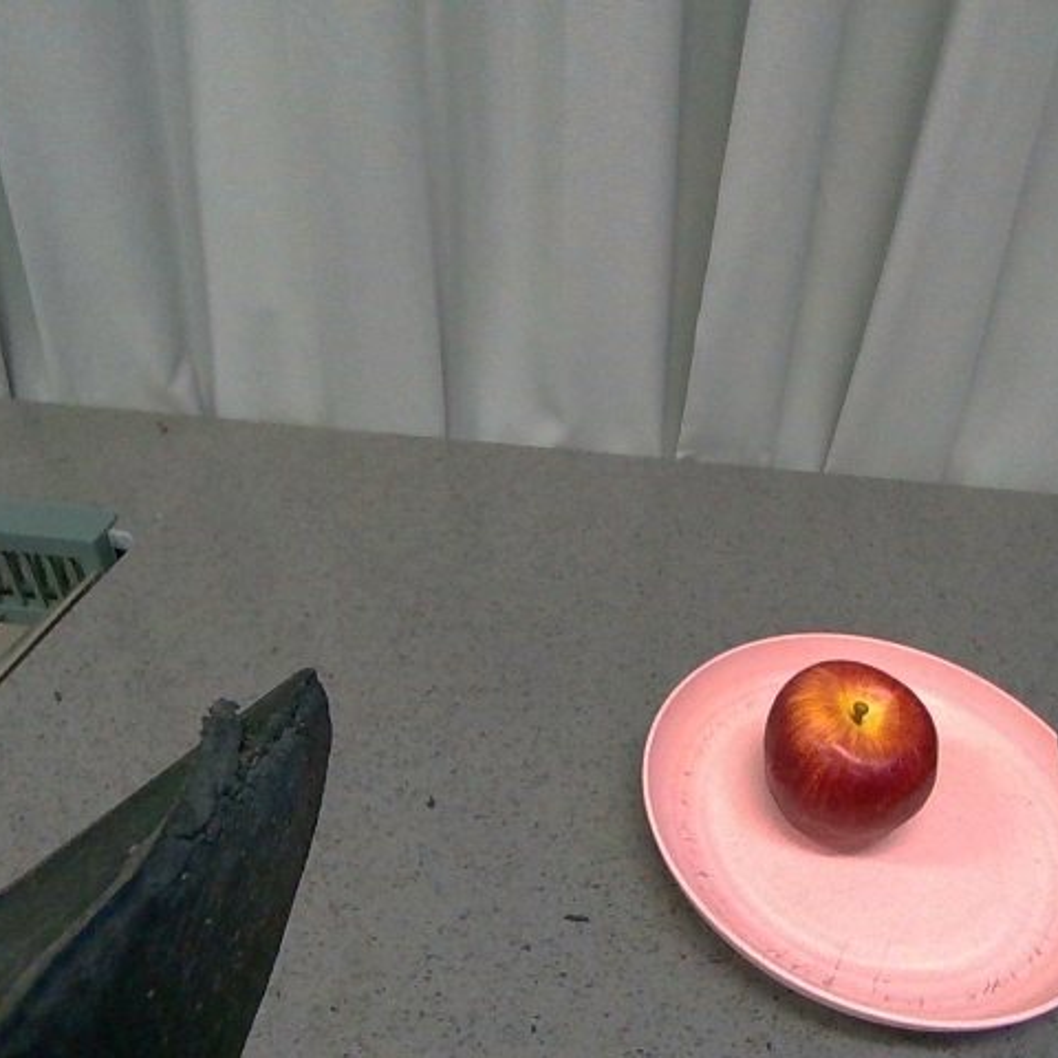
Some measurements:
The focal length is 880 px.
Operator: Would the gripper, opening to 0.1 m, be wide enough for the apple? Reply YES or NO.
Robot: YES.
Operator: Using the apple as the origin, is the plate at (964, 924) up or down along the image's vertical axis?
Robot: down
